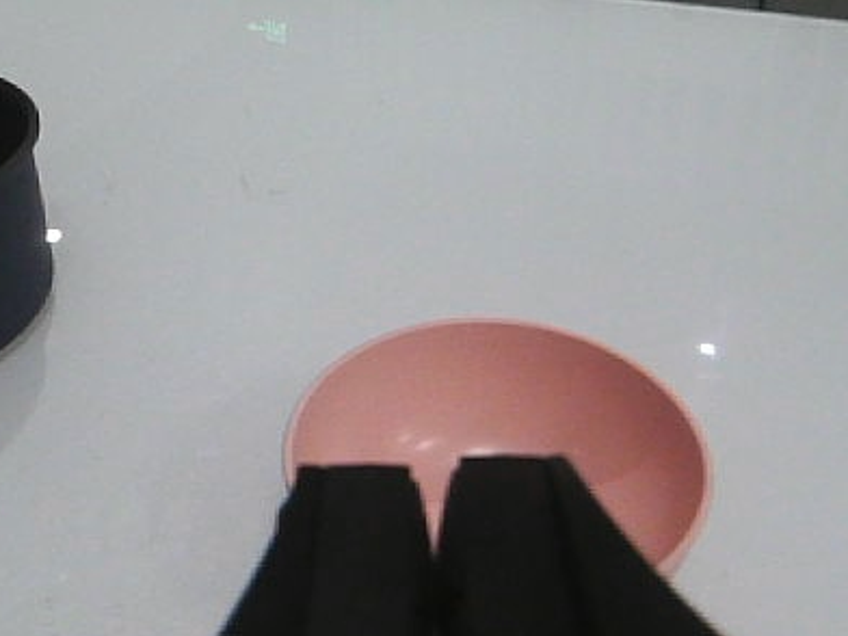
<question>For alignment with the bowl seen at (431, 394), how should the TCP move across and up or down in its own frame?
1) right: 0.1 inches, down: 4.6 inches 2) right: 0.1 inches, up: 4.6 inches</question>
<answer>1</answer>
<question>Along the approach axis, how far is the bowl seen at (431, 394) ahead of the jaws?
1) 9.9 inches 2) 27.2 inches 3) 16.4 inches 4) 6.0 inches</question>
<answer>1</answer>
